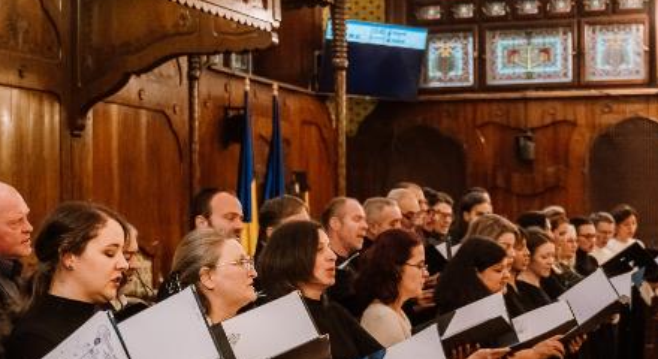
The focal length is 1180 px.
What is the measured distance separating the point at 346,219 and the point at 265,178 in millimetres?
4831

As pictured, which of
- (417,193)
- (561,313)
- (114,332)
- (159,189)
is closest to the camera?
(114,332)

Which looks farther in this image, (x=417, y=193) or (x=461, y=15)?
(x=461, y=15)

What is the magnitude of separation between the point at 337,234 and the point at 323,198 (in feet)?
21.7

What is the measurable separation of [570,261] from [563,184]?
191 inches

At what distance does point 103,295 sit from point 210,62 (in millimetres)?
6028

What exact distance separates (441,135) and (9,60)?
6.98 metres

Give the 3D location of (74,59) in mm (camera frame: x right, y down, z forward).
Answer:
(-1614, -761, 7469)

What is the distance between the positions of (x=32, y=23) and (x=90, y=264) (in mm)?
4359

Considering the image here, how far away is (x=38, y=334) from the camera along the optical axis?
9.89 ft

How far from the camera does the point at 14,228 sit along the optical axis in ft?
13.3

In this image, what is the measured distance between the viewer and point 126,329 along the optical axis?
9.30ft

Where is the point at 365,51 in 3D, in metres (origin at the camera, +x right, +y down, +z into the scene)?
(0.38, -1.33, 12.32)

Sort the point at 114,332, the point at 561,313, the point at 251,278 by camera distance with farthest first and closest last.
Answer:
the point at 561,313
the point at 251,278
the point at 114,332

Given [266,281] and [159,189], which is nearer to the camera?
[266,281]

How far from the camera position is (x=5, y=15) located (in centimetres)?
693

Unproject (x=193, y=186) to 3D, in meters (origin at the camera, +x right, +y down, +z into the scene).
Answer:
(-0.96, 0.05, 8.33)

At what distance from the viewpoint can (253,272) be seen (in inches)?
138

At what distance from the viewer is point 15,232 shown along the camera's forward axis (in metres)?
4.08

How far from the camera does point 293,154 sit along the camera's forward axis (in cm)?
1133

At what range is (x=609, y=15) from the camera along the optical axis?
42.1 ft

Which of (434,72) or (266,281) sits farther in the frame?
(434,72)

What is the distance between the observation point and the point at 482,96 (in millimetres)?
12964
